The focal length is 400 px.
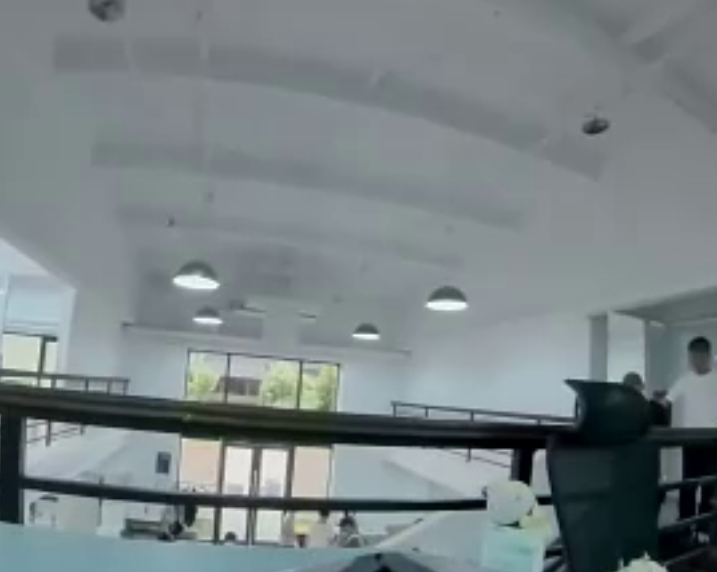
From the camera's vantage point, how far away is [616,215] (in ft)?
16.038

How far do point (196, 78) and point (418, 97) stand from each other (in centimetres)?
204.9

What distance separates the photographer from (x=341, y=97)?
3573mm

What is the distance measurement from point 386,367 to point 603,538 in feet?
20.568

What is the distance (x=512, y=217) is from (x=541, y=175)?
39.16 inches

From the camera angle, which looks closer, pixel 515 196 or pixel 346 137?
pixel 346 137

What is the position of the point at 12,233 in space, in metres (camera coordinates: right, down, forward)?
(-3.012, -0.595, 2.770)

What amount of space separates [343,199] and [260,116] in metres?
1.649

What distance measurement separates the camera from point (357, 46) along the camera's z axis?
124.95 inches

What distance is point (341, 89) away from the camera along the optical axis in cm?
356.6

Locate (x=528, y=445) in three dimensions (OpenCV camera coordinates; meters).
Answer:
(0.493, 0.431, 1.052)

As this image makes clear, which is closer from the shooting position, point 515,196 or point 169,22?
point 169,22

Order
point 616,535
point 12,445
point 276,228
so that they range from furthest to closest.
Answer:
point 276,228
point 616,535
point 12,445

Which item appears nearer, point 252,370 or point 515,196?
point 515,196

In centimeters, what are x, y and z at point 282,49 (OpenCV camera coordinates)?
(-57.3, -202.1, 318.3)

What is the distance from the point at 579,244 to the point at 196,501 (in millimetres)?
5902

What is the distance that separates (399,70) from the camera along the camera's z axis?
11.229ft

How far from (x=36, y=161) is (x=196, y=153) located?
184.4cm

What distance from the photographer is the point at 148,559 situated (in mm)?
504

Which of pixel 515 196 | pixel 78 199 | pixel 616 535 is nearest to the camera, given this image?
pixel 616 535

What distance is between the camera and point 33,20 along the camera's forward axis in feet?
7.488

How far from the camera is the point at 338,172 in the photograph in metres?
4.862

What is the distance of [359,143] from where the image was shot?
4341 mm
